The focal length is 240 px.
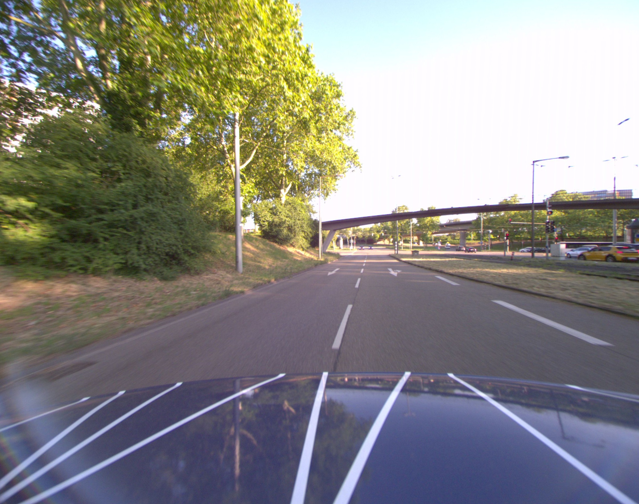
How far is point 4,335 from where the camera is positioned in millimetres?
4559

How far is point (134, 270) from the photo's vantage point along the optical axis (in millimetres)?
8445

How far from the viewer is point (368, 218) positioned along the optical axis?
3860cm

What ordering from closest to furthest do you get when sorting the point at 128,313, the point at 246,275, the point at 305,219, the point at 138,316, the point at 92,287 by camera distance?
the point at 138,316, the point at 128,313, the point at 92,287, the point at 246,275, the point at 305,219

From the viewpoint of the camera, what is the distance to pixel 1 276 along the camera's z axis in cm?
608

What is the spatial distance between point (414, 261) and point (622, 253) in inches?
591

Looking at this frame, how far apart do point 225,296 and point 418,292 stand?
6.40m

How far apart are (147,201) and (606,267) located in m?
23.1

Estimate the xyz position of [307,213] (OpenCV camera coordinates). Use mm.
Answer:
(-1558, -5065, 31615)

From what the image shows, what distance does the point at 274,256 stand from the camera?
67.9 feet

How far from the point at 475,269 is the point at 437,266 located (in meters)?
2.73

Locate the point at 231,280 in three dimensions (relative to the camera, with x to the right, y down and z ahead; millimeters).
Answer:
(-3976, 1308, 11186)

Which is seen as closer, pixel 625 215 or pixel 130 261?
pixel 130 261

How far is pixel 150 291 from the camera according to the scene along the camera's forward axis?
317 inches

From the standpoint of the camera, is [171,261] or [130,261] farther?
[171,261]

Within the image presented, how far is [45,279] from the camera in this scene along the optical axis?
6354mm

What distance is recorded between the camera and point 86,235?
7.52 meters

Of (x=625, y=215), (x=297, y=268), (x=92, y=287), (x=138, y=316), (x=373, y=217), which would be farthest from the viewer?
(x=625, y=215)

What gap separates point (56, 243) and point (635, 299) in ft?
53.6

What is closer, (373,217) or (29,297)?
(29,297)

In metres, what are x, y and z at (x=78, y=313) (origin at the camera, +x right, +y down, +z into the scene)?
(-5.59, 1.41, 5.81)

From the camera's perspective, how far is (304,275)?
15.3 meters

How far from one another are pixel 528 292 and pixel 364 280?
6.24 meters
